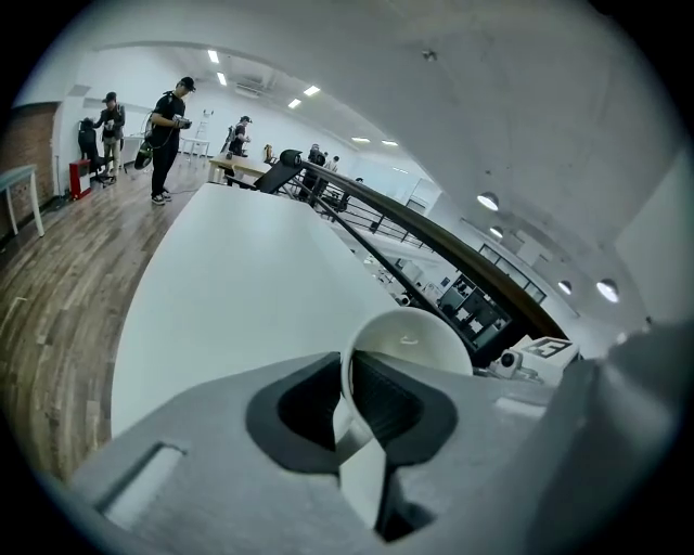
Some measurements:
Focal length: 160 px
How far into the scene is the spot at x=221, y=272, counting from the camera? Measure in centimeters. About 28.6 centimeters
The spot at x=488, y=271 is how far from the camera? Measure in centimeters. About 36.9 centimeters
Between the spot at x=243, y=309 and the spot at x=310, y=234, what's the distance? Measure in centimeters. About 42.9 centimeters
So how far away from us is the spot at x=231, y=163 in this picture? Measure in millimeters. About 1306 millimeters
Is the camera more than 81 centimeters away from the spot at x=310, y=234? No
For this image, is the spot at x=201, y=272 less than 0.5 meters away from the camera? Yes
